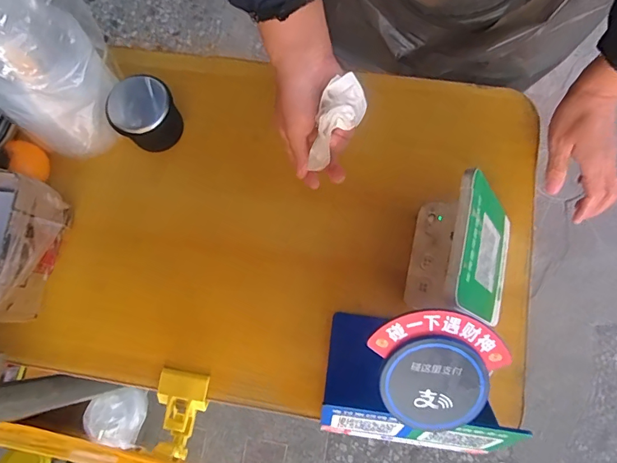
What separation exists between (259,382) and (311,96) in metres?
0.296

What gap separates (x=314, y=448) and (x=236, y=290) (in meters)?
0.753

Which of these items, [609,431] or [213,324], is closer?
[213,324]

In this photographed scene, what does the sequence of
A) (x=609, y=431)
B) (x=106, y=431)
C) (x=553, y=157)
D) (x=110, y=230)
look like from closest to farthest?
(x=553, y=157)
(x=110, y=230)
(x=106, y=431)
(x=609, y=431)

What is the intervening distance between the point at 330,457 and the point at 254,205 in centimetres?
82.1

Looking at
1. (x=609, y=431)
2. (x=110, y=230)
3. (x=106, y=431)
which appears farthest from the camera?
(x=609, y=431)

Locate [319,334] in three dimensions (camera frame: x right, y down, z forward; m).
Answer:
(0.012, 0.111, 0.474)

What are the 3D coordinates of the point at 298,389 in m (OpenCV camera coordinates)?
(-0.011, 0.165, 0.457)

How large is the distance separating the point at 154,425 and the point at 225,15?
44.48 inches

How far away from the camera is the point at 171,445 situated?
1.393ft

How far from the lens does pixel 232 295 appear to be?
0.491 metres

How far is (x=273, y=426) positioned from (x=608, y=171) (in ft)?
3.089

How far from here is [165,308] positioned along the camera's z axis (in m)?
0.483

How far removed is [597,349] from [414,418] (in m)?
1.009

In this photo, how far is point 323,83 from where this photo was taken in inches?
15.62

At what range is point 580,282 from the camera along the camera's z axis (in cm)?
116.4

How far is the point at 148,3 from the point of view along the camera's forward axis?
1.349 metres

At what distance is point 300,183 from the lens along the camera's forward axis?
1.672 ft

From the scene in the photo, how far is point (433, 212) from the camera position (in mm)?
458

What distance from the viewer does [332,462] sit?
3.514 ft

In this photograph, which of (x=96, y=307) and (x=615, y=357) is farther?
(x=615, y=357)

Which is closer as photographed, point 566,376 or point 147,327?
point 147,327

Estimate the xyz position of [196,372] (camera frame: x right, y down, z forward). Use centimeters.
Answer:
(-12.1, 15.1, 46.9)
